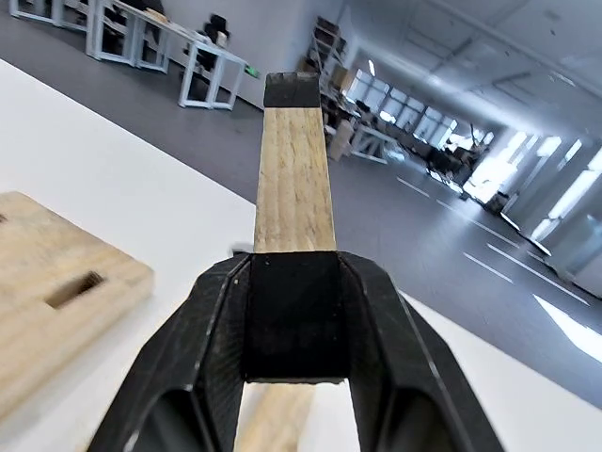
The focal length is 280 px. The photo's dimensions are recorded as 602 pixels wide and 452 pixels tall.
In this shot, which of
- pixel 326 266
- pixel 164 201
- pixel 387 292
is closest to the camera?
pixel 387 292

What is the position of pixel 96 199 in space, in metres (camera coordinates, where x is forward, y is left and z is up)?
(0.321, 0.225, 0.051)

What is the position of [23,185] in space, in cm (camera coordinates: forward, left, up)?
(28.8, 27.9, 5.9)

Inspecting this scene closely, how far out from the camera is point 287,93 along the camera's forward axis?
147 millimetres

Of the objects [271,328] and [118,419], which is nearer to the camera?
[118,419]

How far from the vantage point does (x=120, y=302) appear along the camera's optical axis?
0.696 feet

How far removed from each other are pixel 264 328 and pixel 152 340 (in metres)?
0.032

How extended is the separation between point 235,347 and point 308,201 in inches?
2.48

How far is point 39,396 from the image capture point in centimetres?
16.2

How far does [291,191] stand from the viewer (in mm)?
118

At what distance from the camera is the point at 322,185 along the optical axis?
120 mm

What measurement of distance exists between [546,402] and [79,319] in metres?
0.545

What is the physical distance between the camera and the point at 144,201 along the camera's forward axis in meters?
0.355

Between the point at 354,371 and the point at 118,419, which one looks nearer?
the point at 118,419

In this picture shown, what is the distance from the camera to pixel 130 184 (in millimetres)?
371

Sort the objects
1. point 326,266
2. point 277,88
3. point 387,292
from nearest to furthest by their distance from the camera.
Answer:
point 387,292, point 326,266, point 277,88

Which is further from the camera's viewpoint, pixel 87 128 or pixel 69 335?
pixel 87 128

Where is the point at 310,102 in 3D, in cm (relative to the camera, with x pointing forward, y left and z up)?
(14.5, -0.7, 7.2)

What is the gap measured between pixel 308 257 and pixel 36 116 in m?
0.522

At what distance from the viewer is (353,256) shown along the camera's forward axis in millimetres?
90

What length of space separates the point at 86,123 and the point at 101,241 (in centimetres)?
32.8

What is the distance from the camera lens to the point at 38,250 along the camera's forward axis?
208mm
